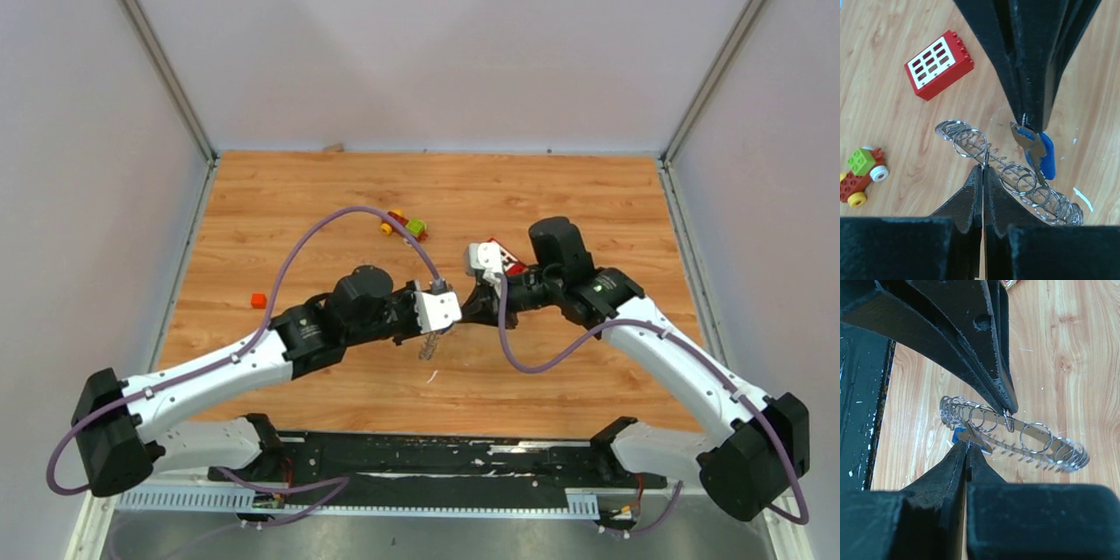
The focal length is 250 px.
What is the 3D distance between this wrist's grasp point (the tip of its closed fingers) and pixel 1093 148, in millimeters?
204

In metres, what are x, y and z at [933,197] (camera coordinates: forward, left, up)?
(0.384, 0.071, -0.087)

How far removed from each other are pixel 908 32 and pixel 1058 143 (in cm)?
34.6

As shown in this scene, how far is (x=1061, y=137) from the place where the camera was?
0.32 meters

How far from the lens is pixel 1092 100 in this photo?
0.31 m

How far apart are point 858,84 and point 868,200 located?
0.23m

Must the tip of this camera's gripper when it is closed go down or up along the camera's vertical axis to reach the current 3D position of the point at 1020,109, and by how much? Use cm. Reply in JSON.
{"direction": "up", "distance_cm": 3.2}

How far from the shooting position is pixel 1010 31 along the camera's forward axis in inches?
3.34

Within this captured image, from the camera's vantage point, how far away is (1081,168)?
0.995ft

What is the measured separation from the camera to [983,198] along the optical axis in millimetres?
100

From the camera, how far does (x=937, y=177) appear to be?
1.270 ft

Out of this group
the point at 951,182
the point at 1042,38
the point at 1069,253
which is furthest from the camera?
the point at 951,182

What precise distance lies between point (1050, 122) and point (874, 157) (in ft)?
0.93

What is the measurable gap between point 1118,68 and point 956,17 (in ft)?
0.89

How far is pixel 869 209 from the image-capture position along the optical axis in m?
0.43

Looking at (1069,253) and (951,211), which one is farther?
(951,211)

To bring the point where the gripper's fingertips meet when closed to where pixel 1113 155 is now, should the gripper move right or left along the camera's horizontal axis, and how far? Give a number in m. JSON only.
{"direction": "right", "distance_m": 0.155}

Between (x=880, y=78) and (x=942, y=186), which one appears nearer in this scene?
(x=942, y=186)

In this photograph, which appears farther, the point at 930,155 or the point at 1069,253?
the point at 930,155

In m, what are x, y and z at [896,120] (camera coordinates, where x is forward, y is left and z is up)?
(0.444, 0.145, 0.034)

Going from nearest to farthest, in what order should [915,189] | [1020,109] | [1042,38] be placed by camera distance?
[1042,38] < [1020,109] < [915,189]

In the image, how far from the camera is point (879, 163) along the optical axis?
418 millimetres

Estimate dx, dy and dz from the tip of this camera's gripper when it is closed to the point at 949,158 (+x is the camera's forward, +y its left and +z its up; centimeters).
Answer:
(23.5, 4.9, -0.9)

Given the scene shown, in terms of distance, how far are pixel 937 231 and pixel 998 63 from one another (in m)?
0.07

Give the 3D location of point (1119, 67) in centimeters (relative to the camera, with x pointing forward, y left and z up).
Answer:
(30.6, -17.3, 9.0)

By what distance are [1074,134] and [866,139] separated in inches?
14.23

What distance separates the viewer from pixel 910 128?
427 mm
